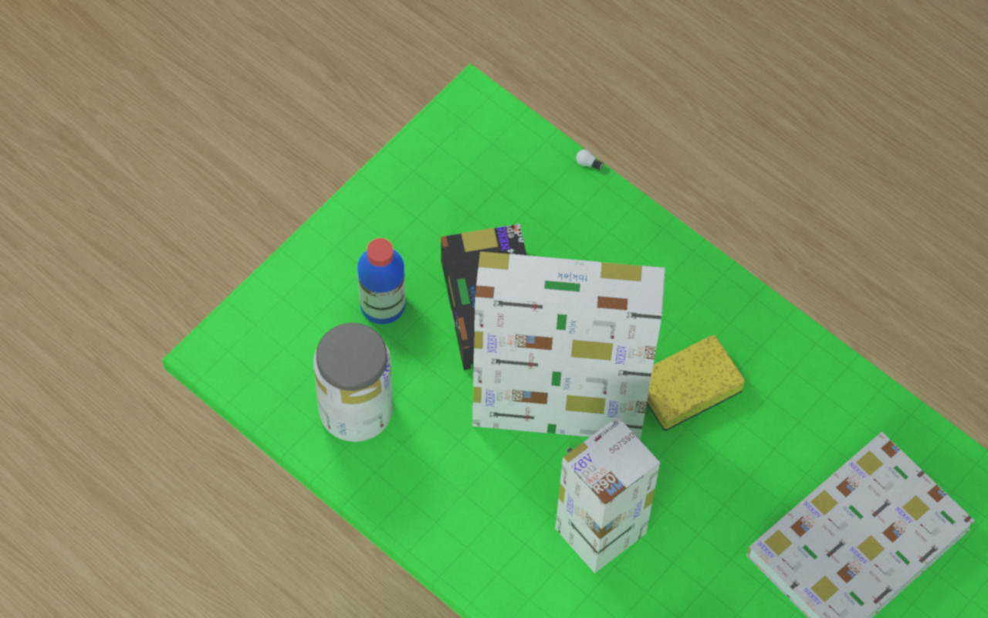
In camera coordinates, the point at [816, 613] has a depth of 2.7 meters.
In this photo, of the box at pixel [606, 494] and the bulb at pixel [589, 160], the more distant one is the bulb.
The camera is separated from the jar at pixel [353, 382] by 2.7 meters.
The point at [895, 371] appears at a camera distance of 3.7 meters.
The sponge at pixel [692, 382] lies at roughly 2.8 meters from the camera.
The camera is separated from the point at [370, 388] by 2.7 meters.
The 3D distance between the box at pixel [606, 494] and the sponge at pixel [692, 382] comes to 0.3 meters.
